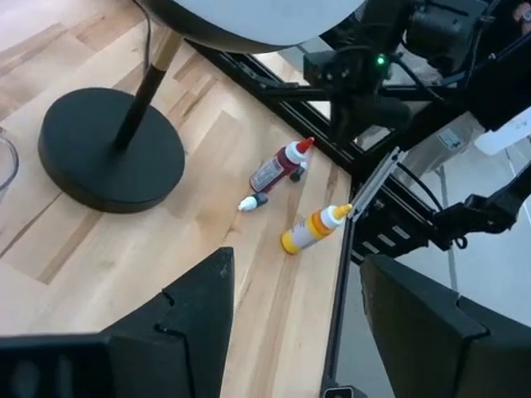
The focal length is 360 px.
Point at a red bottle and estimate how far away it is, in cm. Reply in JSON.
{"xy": [280, 166], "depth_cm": 47.7}
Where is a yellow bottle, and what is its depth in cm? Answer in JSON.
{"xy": [314, 228], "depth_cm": 46.1}
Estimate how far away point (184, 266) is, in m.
0.400
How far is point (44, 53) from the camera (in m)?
0.420
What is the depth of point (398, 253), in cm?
79.5
